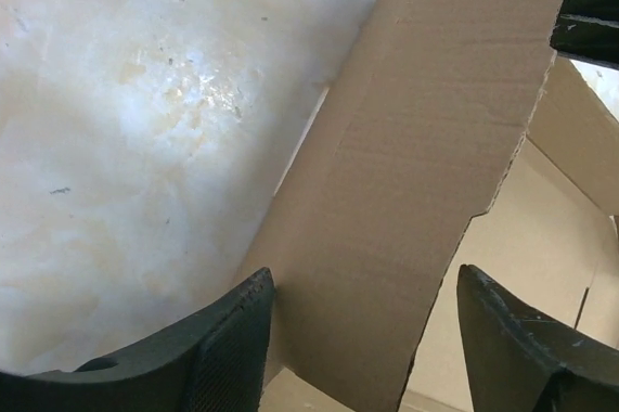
How much do the fingers need to go left or right to get in line with the box near 413,143? [mm] Number only. Use signs: + is left.
-14
Would the gripper still be short of the box near 413,143 after advancing 67 millimeters in the direction it points?
No.
